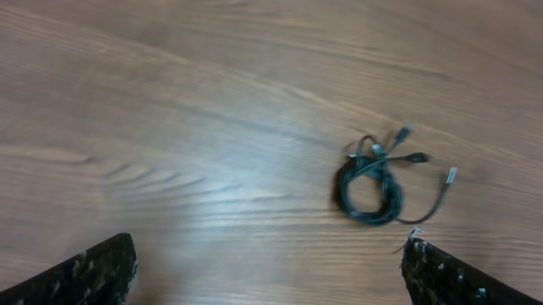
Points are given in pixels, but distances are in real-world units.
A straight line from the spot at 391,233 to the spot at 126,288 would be 0.416m long.
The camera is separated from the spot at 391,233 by 0.426m.
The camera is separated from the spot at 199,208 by 0.352m.
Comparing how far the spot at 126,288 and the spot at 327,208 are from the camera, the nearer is the spot at 126,288.
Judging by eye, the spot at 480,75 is 0.554m from the camera.
